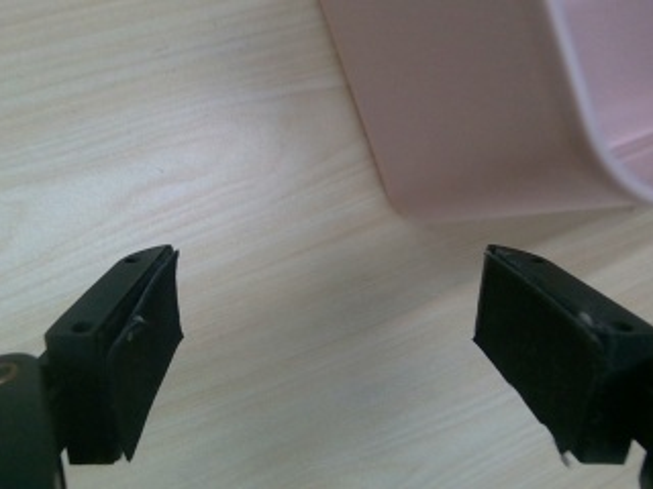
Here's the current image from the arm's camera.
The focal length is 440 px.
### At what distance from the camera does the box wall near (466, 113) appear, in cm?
13.9 cm

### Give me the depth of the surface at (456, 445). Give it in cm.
23.3 cm

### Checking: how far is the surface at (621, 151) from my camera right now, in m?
0.259 m

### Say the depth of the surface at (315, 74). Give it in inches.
8.4 in

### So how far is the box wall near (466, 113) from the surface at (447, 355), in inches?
5.3 in

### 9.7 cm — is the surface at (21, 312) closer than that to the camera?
Nope

